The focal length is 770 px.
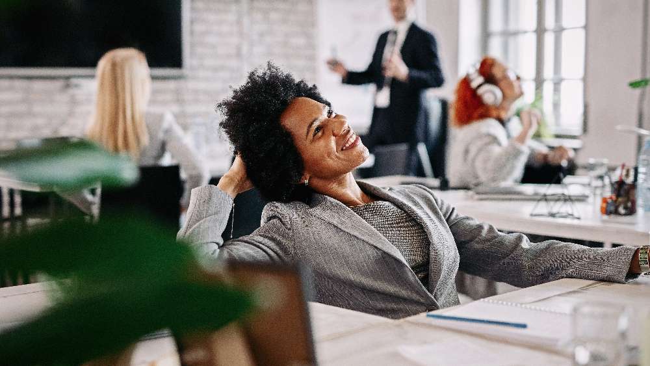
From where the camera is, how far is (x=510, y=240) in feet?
5.90

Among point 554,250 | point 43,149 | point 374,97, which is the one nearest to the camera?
point 43,149

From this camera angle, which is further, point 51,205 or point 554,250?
point 554,250

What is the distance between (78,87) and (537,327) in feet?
17.4

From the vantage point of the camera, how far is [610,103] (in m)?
5.95

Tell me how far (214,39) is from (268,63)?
195 inches

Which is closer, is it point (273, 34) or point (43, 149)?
point (43, 149)

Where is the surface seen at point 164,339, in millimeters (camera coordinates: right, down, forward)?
(-230, 224, 1107)

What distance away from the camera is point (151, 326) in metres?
0.27

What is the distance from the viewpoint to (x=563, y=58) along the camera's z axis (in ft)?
21.5

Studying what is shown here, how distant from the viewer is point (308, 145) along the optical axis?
1.76 m

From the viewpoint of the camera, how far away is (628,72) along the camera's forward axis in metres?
5.84

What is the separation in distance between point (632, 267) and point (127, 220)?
1524 millimetres

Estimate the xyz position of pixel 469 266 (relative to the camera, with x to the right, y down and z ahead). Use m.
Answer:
(0.35, 0.20, 1.87)

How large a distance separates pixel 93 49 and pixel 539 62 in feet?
12.3

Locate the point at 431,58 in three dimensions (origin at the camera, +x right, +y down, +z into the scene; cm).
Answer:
(68, -79, 495)

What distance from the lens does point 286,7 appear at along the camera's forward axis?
23.1 ft

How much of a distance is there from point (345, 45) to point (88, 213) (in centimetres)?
722

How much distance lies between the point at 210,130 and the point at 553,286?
4.37 metres

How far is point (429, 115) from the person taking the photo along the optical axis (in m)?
5.43

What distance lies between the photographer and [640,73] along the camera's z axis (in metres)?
5.79

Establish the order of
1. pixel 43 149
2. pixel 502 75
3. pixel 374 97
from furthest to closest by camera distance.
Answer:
pixel 374 97, pixel 502 75, pixel 43 149
